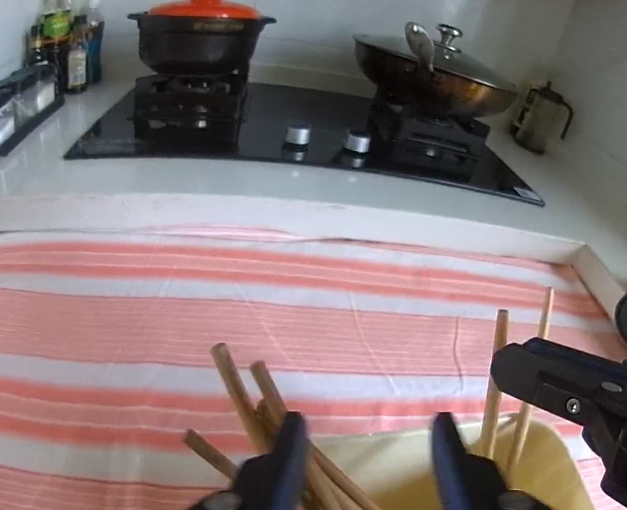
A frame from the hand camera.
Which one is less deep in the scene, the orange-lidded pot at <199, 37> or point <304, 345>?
Point <304, 345>
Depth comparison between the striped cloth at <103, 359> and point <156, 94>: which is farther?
Point <156, 94>
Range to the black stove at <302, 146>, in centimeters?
Approx. 58.7 cm
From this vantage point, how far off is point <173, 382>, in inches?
Approx. 12.2 in
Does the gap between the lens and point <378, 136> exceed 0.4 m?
Yes
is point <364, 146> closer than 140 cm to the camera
Yes
